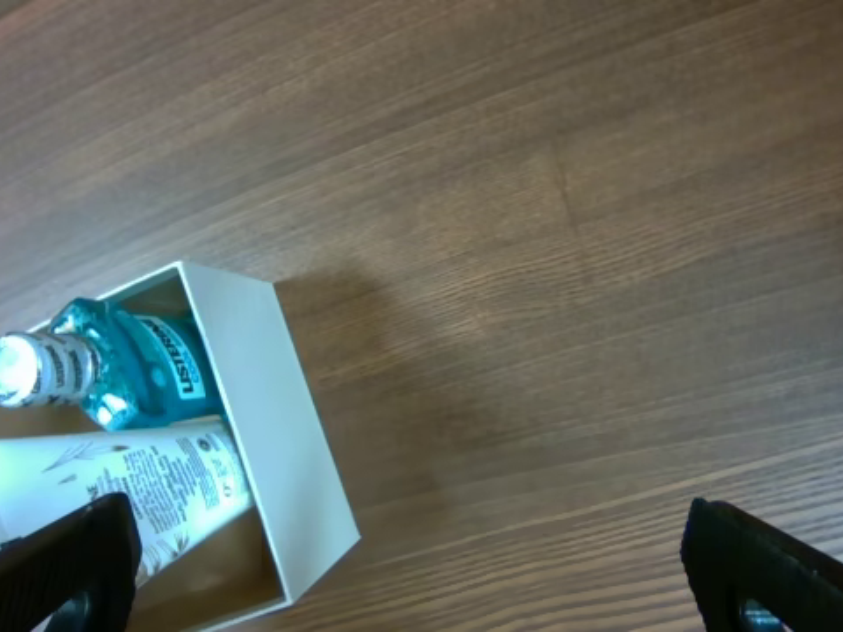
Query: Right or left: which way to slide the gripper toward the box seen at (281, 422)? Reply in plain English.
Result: The box seen at (281, 422)? left.
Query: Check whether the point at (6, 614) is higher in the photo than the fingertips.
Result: No.
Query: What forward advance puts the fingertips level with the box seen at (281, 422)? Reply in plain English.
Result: About 205 mm.
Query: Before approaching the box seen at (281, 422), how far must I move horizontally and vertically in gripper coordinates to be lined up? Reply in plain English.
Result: It's 85 mm left and 125 mm down.
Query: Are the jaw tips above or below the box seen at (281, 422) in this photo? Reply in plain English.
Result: In the photo, the jaw tips are below the box seen at (281, 422).
